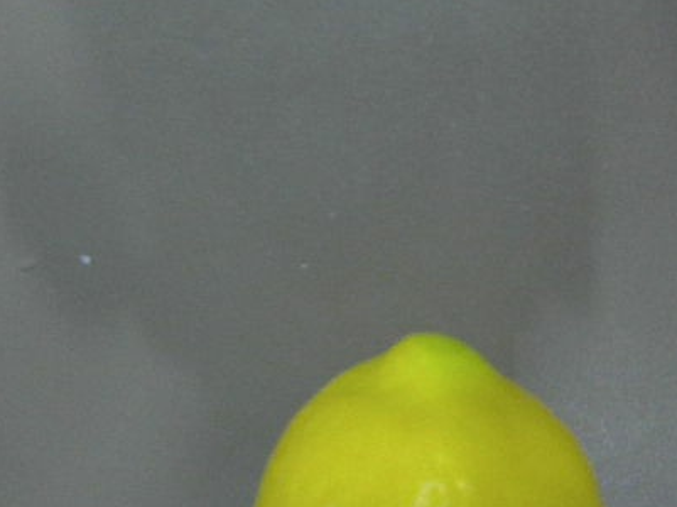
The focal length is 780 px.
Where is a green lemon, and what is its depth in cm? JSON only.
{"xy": [421, 458], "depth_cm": 12.1}
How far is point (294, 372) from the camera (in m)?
0.201
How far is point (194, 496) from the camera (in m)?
0.206
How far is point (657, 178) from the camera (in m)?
0.191
